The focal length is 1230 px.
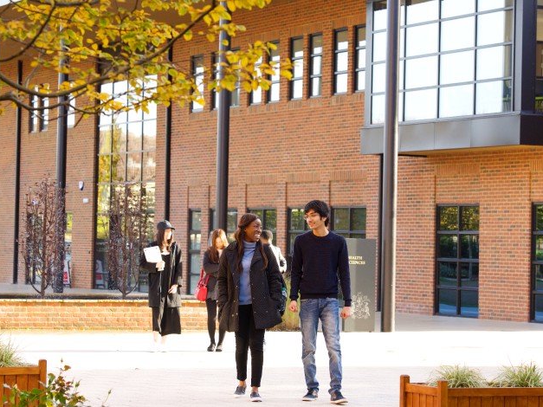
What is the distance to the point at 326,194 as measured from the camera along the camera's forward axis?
29547 millimetres

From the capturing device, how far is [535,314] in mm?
24559

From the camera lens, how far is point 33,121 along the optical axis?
4325 centimetres

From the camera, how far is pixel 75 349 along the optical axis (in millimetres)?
16154

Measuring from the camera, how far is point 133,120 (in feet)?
124

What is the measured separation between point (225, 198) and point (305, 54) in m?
9.30

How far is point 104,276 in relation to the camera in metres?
38.5

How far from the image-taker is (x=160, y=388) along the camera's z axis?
11905 mm

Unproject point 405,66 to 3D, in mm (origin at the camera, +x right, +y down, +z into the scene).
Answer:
(2856, -2922, 26323)

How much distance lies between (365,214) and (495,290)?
4289 millimetres

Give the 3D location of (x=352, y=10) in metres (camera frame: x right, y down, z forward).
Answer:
(1.89, -4.51, 28.92)

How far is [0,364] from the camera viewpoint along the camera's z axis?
28.7 ft

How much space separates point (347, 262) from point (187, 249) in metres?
23.3

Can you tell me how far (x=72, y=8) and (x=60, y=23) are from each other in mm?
244

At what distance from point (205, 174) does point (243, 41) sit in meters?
3.87

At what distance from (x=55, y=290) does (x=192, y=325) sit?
31.4 feet

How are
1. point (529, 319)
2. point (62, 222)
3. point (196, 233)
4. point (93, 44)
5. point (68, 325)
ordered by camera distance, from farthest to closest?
point (196, 233)
point (62, 222)
point (529, 319)
point (68, 325)
point (93, 44)

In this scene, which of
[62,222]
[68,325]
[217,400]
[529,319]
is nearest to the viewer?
[217,400]

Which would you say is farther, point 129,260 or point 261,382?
point 129,260

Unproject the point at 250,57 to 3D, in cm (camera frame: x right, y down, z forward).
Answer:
(-12, -81, 685)

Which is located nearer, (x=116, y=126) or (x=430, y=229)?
(x=430, y=229)

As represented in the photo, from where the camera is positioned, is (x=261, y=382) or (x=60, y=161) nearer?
(x=261, y=382)

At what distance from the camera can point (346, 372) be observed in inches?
546
